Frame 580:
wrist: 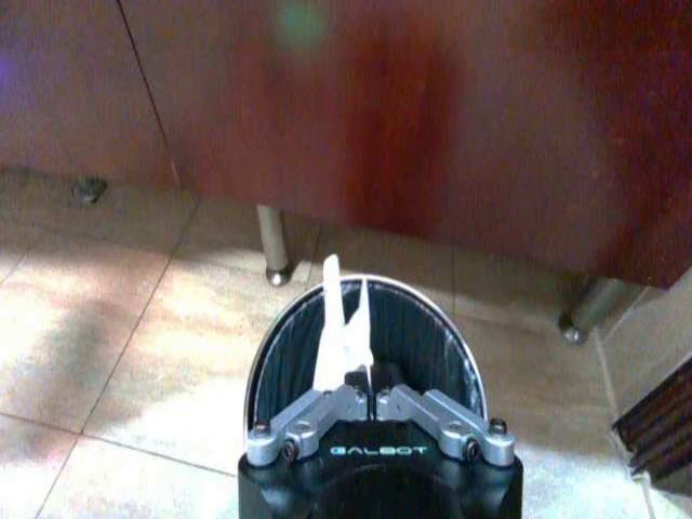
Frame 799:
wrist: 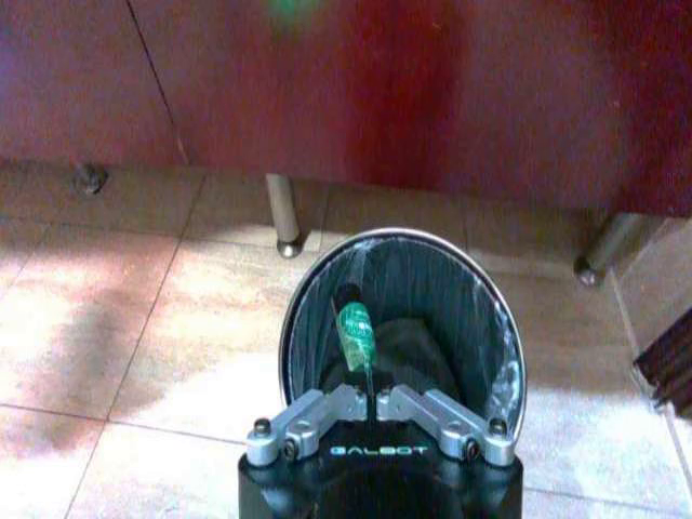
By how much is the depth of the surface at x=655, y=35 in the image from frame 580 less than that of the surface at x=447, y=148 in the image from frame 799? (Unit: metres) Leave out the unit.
0.157
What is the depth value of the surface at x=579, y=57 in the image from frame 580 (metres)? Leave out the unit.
0.371
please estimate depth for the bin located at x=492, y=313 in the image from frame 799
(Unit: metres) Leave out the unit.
0.372
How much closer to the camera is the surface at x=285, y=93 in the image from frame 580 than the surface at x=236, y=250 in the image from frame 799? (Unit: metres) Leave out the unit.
0.297
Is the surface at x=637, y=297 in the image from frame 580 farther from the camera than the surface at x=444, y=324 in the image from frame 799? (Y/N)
Y
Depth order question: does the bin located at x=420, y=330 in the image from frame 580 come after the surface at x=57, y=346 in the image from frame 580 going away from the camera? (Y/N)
N
